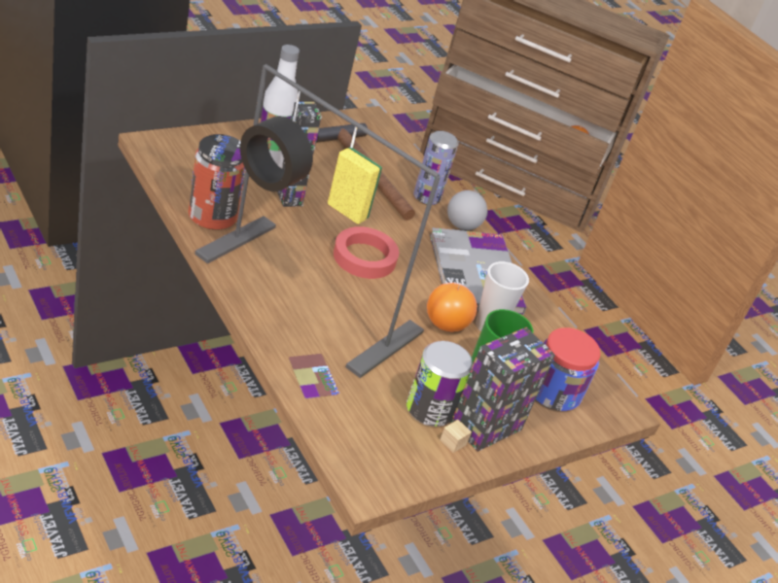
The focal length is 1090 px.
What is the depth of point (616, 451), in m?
2.717
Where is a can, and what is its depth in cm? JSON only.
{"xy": [439, 383], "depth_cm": 153.8}
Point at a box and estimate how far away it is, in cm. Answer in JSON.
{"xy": [503, 387], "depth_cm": 149.5}
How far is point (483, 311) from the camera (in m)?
1.760
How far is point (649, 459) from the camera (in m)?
2.722
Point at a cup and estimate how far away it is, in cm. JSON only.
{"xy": [501, 290], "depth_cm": 171.1}
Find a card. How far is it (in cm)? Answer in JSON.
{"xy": [313, 376], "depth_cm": 162.1}
